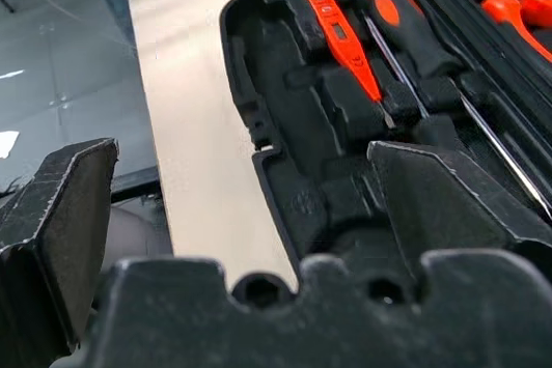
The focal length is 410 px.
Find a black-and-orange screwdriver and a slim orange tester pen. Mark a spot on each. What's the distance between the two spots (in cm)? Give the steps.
Black-and-orange screwdriver: pixel (414, 33), depth ≈ 24.7 cm
Slim orange tester pen: pixel (341, 38), depth ≈ 25.8 cm
Gap in the image plane ≈ 4.1 cm
Depth gap = 25.8 - 24.7 = 1.1 cm
Distance = √(gap in the image plane² + depth gap²) = √(4.1² + 1.1²) = 4.2 cm
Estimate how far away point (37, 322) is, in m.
0.062
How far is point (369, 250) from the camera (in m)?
0.185
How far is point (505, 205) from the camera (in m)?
0.064
